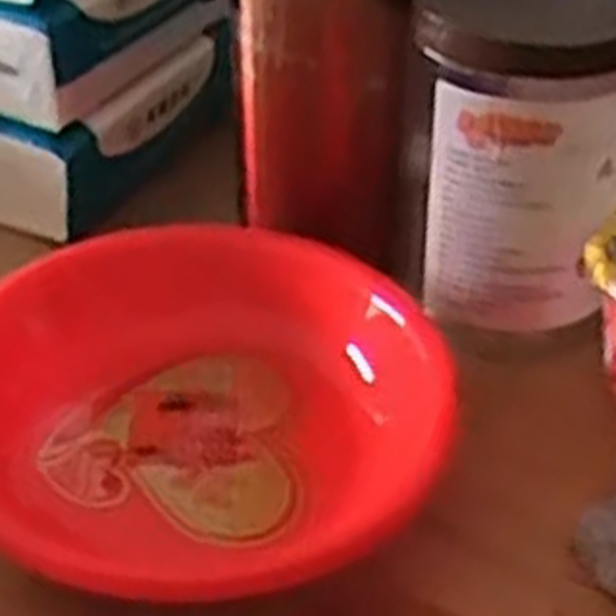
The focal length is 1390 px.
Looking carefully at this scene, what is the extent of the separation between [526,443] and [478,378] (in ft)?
0.131

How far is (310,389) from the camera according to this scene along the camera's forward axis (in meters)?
0.546

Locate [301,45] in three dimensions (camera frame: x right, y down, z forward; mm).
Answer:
(-3, -105, 554)

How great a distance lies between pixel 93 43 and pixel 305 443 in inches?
8.45

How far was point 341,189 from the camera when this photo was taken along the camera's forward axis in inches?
23.46

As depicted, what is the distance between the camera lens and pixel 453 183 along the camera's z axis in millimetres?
548

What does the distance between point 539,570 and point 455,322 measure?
12.5cm

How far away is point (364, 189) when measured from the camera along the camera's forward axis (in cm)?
59.7

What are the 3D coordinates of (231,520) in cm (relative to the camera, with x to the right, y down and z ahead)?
(-2.8, 7.7, 50.8)

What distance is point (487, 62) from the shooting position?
512 millimetres

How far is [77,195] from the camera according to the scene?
25.46 inches

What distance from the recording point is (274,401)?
1.790 feet

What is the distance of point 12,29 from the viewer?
596 mm

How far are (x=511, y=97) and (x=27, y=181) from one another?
9.40 inches

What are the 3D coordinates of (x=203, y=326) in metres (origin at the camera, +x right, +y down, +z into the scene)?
(-0.043, 0.007, 0.569)

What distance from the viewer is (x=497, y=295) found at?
0.577 meters

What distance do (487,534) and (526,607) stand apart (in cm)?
3.8

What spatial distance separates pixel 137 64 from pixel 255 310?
172mm
